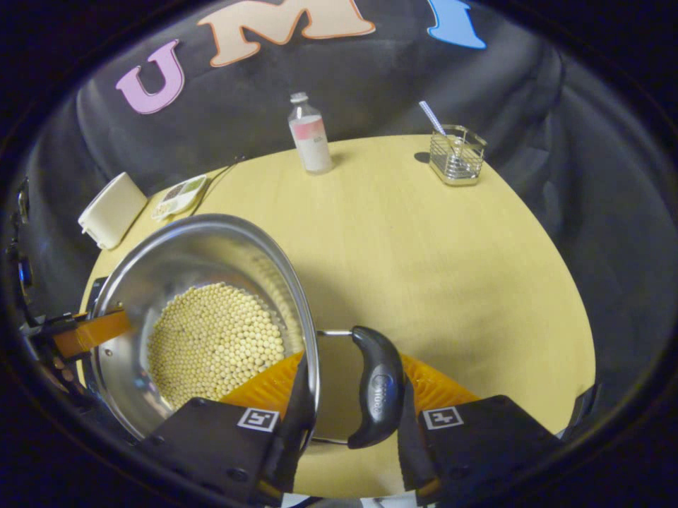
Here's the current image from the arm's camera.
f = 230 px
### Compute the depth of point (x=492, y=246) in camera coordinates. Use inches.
10.7 in

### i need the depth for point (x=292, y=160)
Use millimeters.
491 mm

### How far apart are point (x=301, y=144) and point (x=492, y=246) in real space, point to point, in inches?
14.7 in

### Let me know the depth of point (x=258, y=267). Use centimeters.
16.6 cm

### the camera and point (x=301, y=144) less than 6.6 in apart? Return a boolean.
false

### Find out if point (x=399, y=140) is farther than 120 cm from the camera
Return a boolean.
false

